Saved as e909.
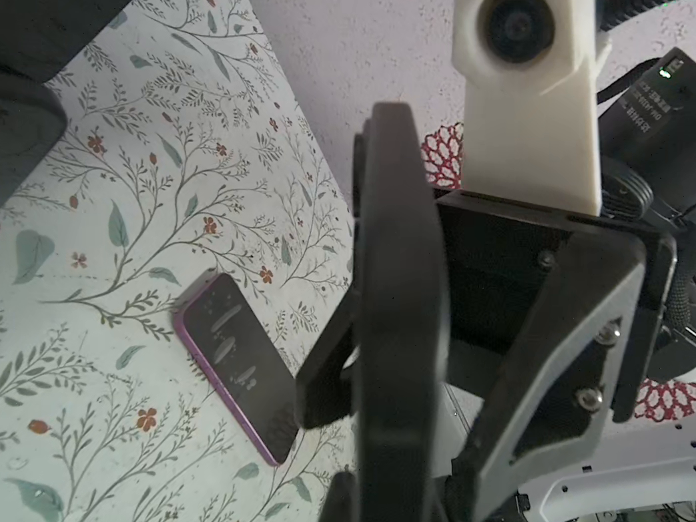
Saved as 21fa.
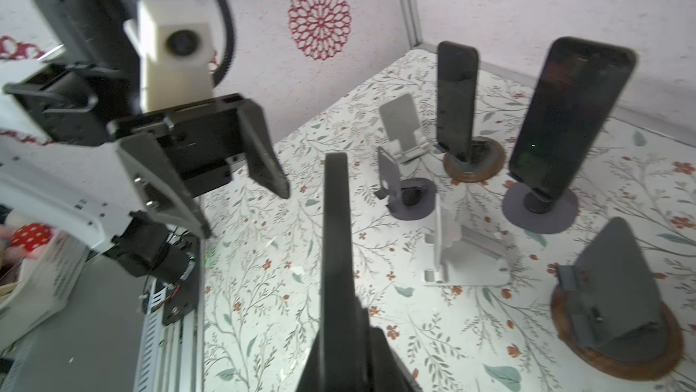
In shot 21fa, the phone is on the right.
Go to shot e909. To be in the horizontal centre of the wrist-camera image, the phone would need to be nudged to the right.
